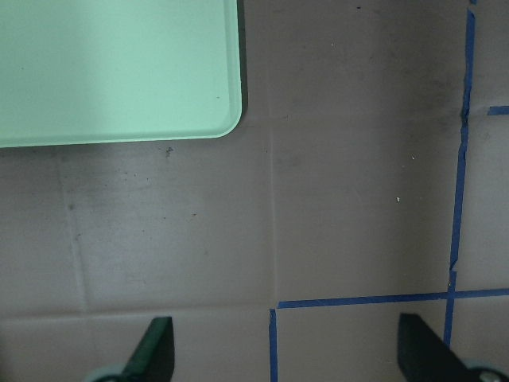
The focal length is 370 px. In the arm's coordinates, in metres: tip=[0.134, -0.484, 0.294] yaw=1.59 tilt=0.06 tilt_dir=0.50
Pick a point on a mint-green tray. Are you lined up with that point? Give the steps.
Mint-green tray: pixel (96, 71)
Spot straight below the gripper: (261, 202)
Gap right in the picture ≈ -0.179 m
Gap up in the picture ≈ 0.156 m
Picture right, in the arm's axes = (cos(yaw), sin(yaw)) = (cos(1.59), sin(1.59)) = (-0.019, 1.000)
Picture up, in the arm's axes = (-sin(yaw), cos(yaw)) = (-1.000, -0.019)
Move = gap right × picture right + gap up × picture up = -0.179 × (-0.019, 1.000) + 0.156 × (-1.000, -0.019) = (-0.153, -0.182) m
Target = tip + move = (0.134, -0.484) + (-0.153, -0.182) = (-0.019, -0.666) m
Distance to move = √((-0.153)² + (-0.182)²) = 0.238 m
Lined up (within 0.02 m)? 0.238 ≥ 0.02, so no
